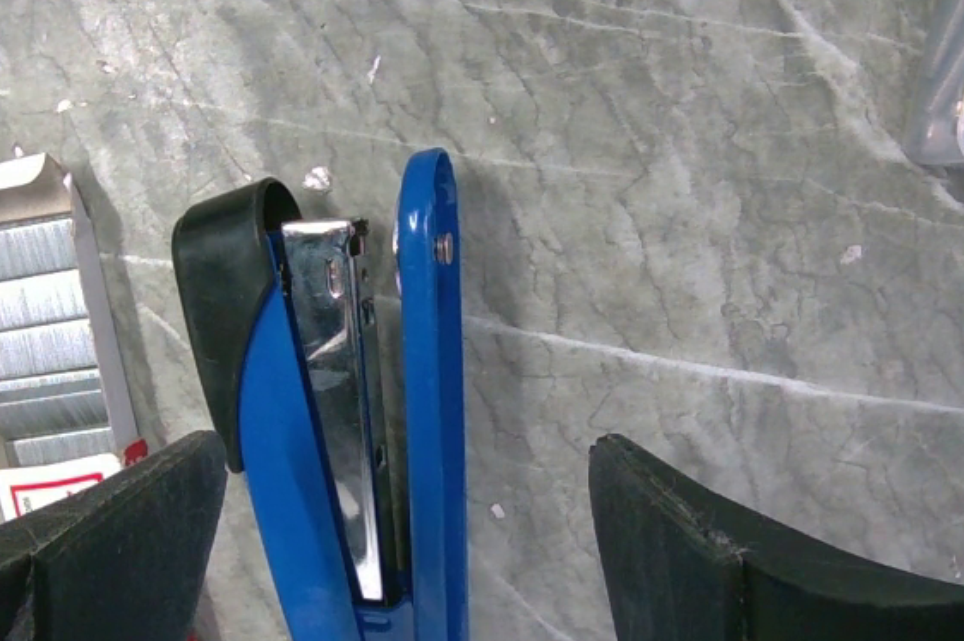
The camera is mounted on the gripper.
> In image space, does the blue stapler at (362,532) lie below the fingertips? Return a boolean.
true
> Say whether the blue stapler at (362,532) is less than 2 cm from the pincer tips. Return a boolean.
false
